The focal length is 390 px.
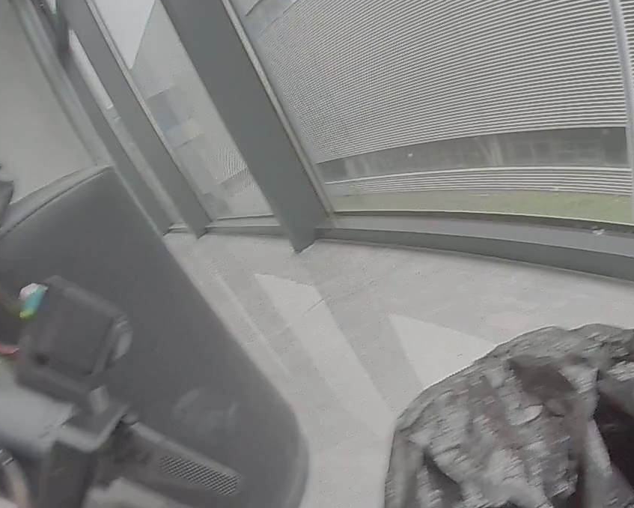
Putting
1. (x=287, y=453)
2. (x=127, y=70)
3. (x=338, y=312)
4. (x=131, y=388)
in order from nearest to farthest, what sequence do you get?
(x=131, y=388) < (x=287, y=453) < (x=338, y=312) < (x=127, y=70)

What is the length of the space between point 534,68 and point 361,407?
62.1cm

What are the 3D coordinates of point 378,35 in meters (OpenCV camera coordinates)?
(0.107, -0.468, 0.809)

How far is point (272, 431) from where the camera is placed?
44.4 centimetres

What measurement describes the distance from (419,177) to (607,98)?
493 mm

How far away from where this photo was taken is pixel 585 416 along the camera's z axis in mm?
128

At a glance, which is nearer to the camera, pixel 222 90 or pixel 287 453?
pixel 287 453

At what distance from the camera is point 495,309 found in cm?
60.7

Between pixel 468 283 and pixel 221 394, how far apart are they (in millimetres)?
511

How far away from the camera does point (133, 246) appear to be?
385 mm

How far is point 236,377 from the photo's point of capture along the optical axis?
430 millimetres

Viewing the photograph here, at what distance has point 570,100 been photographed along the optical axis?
54.8 centimetres

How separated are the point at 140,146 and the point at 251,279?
65.14 inches

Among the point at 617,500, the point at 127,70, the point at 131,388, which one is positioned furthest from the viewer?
the point at 127,70

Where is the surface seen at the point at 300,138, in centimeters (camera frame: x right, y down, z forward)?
(-5.7, -35.9, 125.4)

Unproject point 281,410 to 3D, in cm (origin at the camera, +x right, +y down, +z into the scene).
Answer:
(-5.2, 19.9, 48.8)

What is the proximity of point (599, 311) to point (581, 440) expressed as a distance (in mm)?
474

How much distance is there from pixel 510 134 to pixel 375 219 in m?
0.498

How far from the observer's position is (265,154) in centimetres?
126.5

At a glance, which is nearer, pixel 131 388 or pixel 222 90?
pixel 131 388

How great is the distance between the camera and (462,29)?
0.650 metres

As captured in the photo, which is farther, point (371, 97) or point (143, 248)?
point (371, 97)

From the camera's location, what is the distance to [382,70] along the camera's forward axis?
33.74 inches
